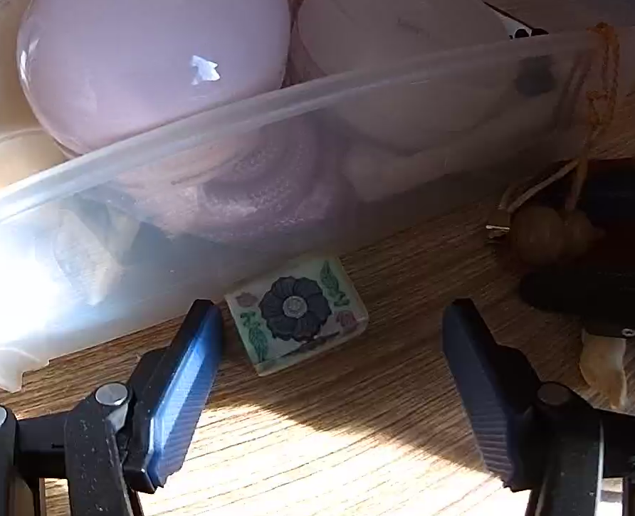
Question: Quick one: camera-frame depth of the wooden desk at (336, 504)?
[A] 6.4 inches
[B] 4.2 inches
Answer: B

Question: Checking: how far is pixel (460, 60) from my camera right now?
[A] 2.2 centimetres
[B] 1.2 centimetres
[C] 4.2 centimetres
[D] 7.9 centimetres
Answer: D

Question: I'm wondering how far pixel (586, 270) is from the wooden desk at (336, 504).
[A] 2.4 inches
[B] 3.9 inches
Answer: B

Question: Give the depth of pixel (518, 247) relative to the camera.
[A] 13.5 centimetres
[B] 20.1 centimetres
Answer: A

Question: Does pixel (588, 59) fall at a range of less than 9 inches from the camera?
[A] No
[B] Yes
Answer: B

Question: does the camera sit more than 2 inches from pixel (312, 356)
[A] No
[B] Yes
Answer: B

